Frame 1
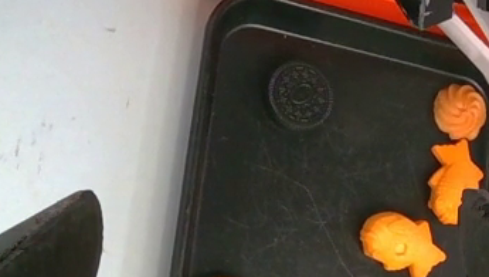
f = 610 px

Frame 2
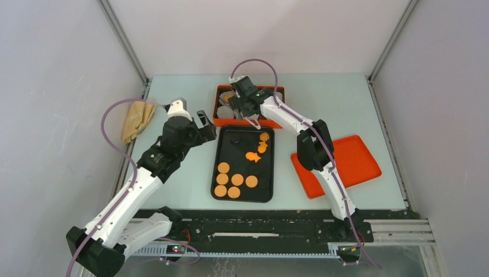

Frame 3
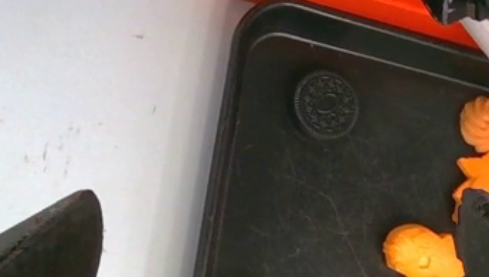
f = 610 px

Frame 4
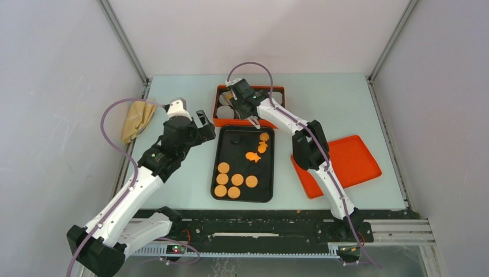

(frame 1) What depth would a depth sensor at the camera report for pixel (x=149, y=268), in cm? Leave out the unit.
35.4

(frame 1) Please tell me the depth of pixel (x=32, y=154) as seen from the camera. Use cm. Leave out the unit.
34.8

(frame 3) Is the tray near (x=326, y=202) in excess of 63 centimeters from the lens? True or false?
False.

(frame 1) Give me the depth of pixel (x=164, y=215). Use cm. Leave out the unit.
36.3

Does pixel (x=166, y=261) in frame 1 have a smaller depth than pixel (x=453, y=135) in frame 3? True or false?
True.

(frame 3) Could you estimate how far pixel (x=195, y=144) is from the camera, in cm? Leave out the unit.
37.3

